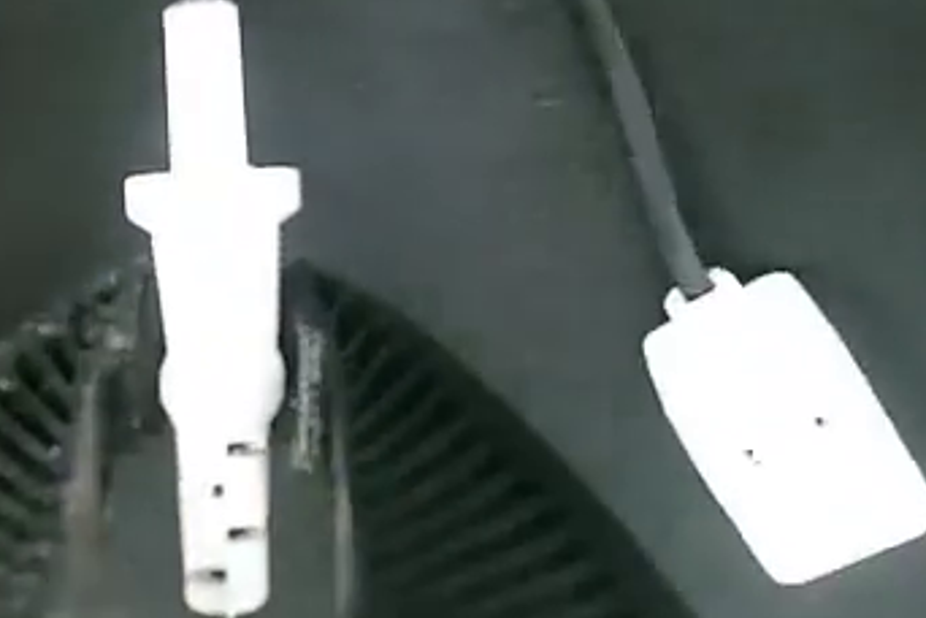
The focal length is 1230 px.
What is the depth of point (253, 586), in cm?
13.6
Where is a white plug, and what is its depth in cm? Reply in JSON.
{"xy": [781, 421], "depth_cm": 19.6}
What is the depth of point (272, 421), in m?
0.130
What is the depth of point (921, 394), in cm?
21.2
